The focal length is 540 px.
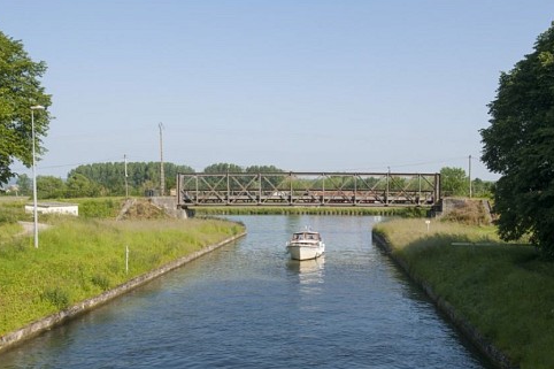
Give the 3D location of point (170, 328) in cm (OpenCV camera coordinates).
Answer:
(-483, 657, 2432)

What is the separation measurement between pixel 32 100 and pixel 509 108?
113 feet

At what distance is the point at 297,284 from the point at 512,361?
20.8m

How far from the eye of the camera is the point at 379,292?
3328cm

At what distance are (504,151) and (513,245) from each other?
7.77 metres

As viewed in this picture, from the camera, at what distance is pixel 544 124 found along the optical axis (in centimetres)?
2913

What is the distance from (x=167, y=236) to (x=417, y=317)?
3118 cm

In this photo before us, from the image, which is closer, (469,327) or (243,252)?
(469,327)

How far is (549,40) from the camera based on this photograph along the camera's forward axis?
31.7m

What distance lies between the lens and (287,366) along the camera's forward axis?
1843cm

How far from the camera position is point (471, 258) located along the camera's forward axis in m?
32.0

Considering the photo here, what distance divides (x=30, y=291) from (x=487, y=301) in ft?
69.6

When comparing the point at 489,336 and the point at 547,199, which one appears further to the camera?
the point at 547,199

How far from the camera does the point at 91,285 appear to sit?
3050 centimetres

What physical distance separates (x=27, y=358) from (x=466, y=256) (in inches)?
977

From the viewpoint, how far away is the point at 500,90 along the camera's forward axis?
121 ft

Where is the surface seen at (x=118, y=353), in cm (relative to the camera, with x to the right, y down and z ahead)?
(-604, 649, 2049)

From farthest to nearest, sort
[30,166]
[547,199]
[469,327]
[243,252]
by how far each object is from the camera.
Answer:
[243,252]
[30,166]
[547,199]
[469,327]

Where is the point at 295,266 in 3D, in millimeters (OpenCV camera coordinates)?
(1682, 7157, 46379)

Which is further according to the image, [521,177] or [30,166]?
[30,166]

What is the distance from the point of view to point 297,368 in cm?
1815

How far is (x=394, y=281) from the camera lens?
38.0 metres

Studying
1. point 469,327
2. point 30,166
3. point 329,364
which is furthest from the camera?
point 30,166
